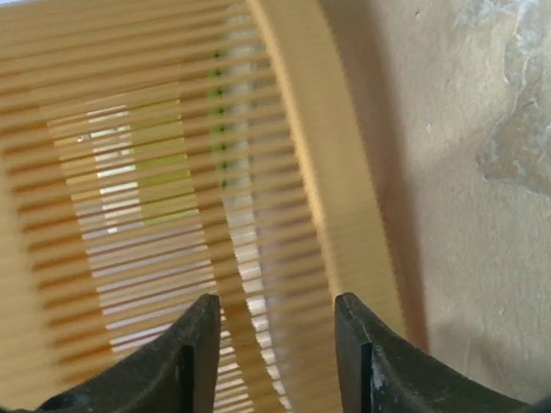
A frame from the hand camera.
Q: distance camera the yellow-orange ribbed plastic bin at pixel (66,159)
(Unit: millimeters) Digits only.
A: 152
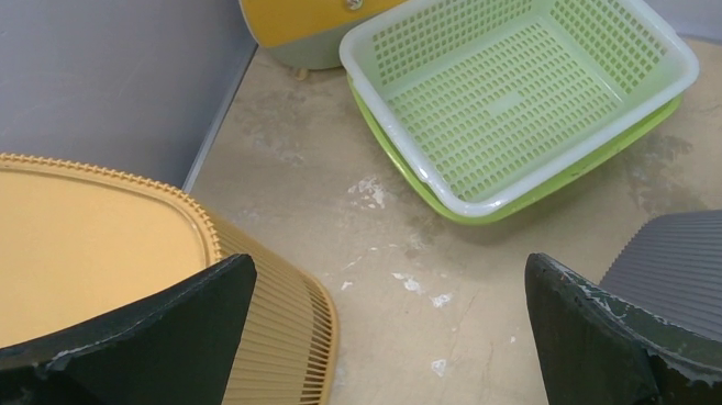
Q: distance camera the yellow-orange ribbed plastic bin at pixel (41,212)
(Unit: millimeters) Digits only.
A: 244
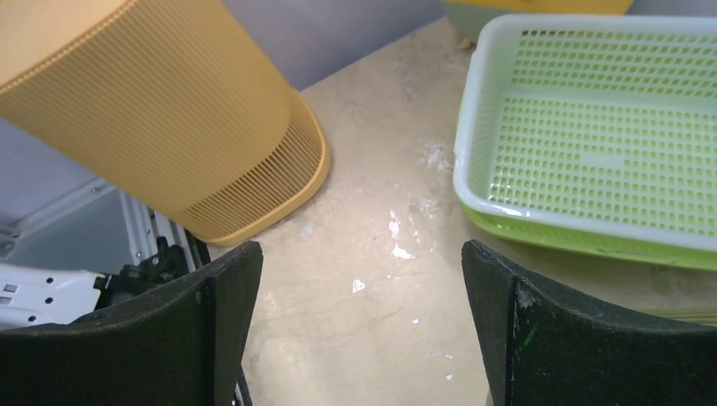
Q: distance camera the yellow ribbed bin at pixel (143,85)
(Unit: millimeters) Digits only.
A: 313
